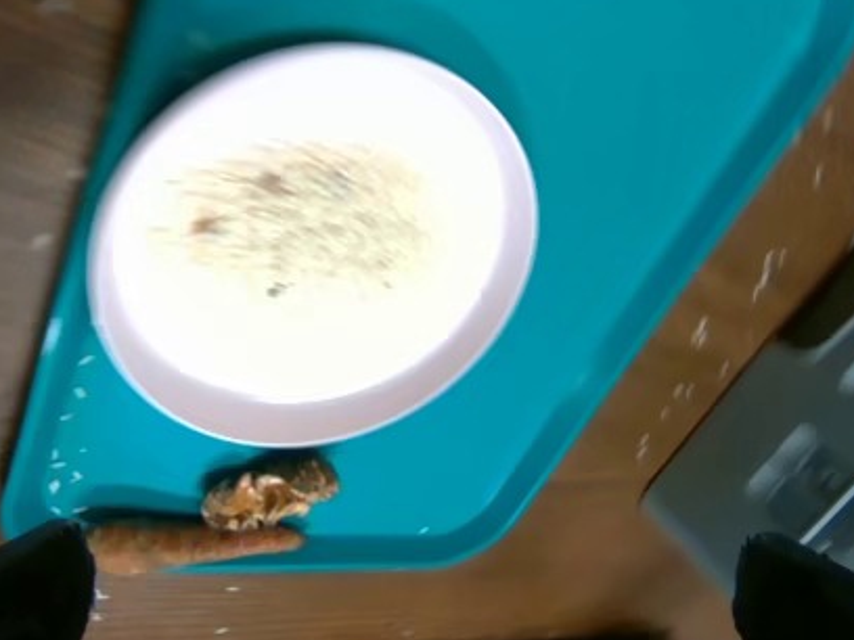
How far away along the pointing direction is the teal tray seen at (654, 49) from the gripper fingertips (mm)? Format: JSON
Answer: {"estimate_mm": 256}
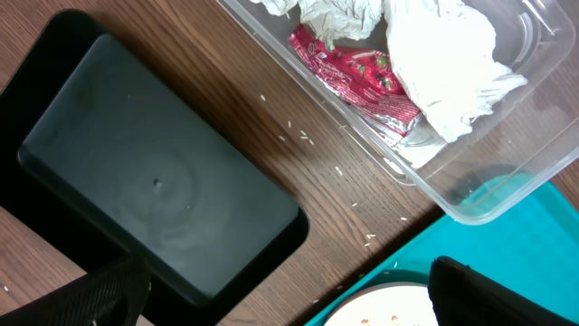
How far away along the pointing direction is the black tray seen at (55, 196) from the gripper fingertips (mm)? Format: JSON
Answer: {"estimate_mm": 182}
